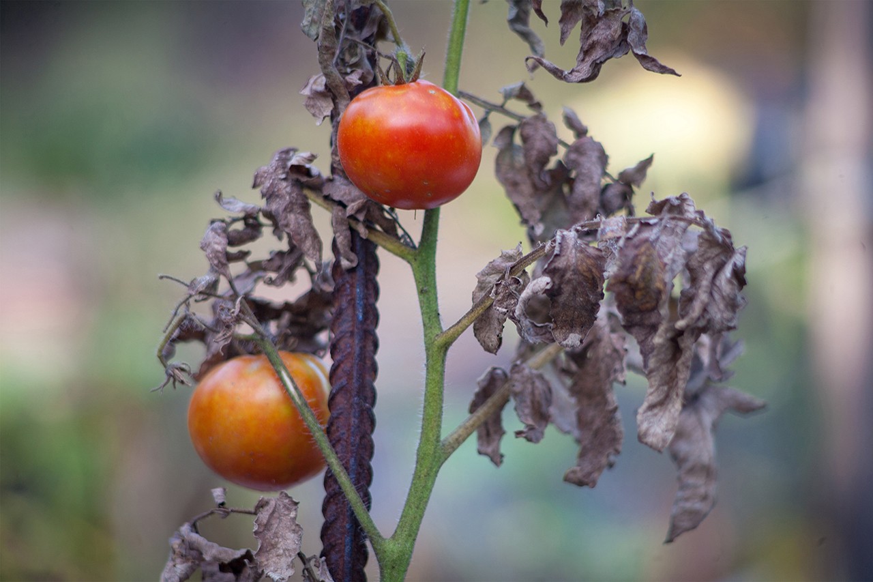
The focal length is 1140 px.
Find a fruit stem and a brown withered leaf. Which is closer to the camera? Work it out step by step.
Fruit stem: pixel (315, 430), depth ≈ 48.3 cm
Brown withered leaf: pixel (595, 400), depth ≈ 53.4 cm
Depths: 48.3 < 53.4
Closer to the camera: fruit stem
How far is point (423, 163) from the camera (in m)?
0.464
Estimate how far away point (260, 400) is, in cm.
51.7
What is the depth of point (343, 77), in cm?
50.9
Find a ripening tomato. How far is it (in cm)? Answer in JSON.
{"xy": [408, 145], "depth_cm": 46.2}
